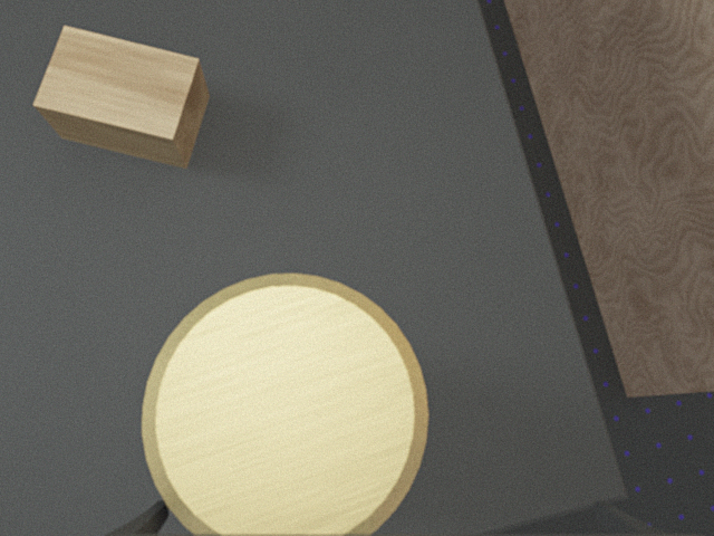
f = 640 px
<question>Give me the depth of the block at 124,96. In cm, please.</question>
<answer>25.6 centimeters.</answer>
<question>Give me the depth of the can at 285,411. In cm, please.</question>
<answer>14.4 centimeters.</answer>
<question>Give me the depth of the surface at 570,440. In cm, please.</question>
<answer>26.9 centimeters.</answer>
<question>Give me the depth of the surface at 537,514. In cm, please.</question>
<answer>26.1 centimeters.</answer>
<question>Give me the depth of the surface at 533,426. In cm, please.</question>
<answer>26.9 centimeters.</answer>
<question>Give me the depth of the surface at 394,67. In cm, please.</question>
<answer>30.3 centimeters.</answer>
<question>How far does the camera sit from the surface at 426,293? In cm, please.</question>
<answer>27.9 centimeters.</answer>
<question>The surface at 440,430 is how far from the camera? In cm, please.</question>
<answer>26.6 centimeters.</answer>
